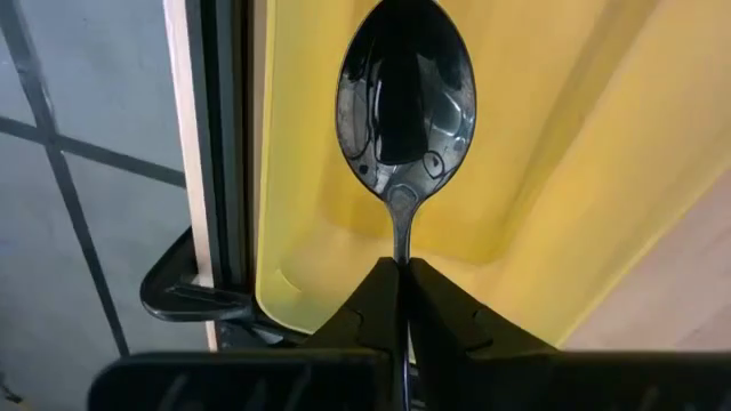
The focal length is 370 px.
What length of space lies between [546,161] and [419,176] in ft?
0.326

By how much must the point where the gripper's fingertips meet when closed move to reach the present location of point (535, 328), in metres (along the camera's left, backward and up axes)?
(-0.065, -0.057, -0.035)

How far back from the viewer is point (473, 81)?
0.094 m

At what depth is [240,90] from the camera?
0.165 m

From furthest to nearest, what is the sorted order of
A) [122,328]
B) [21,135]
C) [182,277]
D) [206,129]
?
1. [122,328]
2. [21,135]
3. [182,277]
4. [206,129]

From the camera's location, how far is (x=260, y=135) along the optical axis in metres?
0.182

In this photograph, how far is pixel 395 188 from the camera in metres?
0.103

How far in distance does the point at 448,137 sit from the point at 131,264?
1962mm

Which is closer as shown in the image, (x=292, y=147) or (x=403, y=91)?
(x=403, y=91)

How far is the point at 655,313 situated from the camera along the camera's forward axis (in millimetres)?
213

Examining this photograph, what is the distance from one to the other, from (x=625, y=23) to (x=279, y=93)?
0.421 feet

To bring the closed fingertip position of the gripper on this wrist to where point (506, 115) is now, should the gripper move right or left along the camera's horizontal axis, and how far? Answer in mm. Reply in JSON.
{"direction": "right", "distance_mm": 51}

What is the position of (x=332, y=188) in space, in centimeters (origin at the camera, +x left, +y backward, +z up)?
(1.9, -20.1, 1.1)

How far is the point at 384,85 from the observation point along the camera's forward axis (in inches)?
3.76

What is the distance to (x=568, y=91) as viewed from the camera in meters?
0.152

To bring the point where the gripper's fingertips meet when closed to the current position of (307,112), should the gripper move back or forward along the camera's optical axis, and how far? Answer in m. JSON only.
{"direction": "forward", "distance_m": 0.054}

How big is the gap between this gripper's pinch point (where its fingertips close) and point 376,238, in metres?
0.104

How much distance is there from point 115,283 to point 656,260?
2160mm

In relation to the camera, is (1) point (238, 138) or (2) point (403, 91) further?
(1) point (238, 138)

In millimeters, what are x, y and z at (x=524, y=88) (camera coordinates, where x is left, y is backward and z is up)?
(-65, -155, 51)

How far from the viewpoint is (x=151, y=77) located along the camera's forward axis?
3.647 ft

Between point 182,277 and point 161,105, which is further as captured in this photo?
point 161,105

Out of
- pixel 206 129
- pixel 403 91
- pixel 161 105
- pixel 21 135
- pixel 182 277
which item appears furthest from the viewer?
pixel 21 135

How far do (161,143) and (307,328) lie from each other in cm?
130.7

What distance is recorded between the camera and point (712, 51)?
5.34 inches

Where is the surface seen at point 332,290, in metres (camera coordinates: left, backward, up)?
(0.018, -0.184, -0.041)

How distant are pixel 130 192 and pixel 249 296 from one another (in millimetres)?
1452
